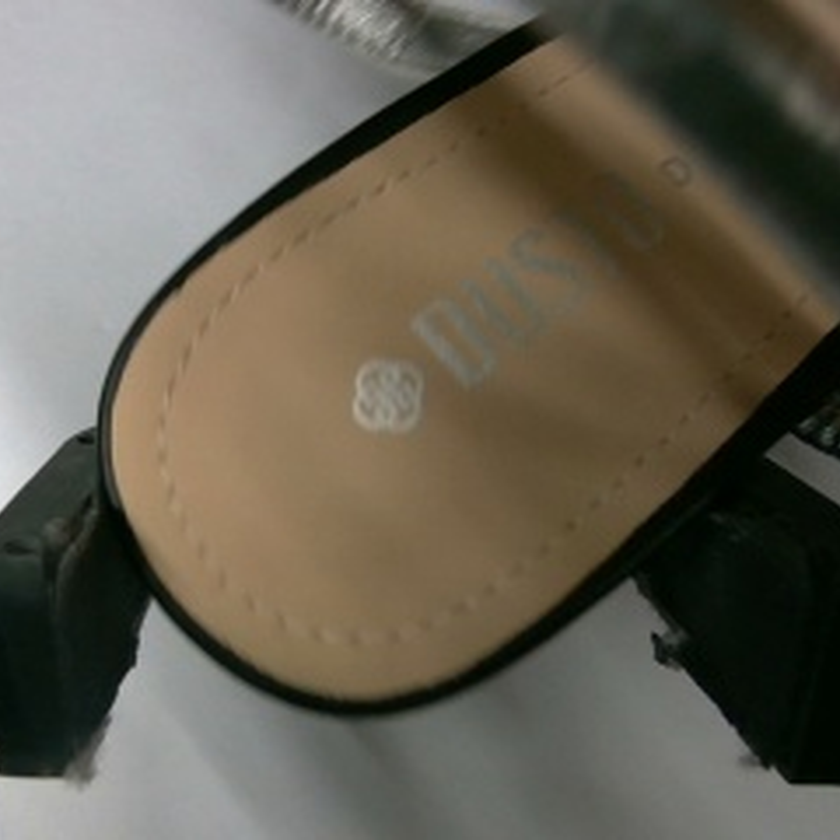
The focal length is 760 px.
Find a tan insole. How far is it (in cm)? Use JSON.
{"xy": [439, 376], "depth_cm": 7.6}
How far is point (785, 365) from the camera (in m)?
0.076
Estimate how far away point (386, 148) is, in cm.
7.9
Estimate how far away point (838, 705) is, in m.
0.068
